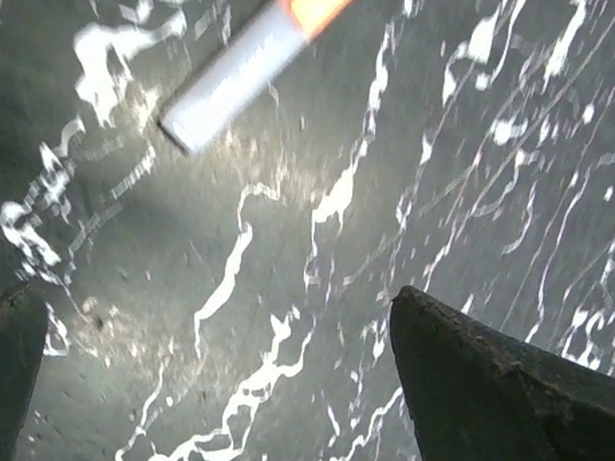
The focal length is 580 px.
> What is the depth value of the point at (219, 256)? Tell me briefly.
Approximately 27.1 cm.
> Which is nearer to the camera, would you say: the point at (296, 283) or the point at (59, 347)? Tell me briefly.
Closer: the point at (59, 347)
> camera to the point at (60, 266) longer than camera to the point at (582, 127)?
no
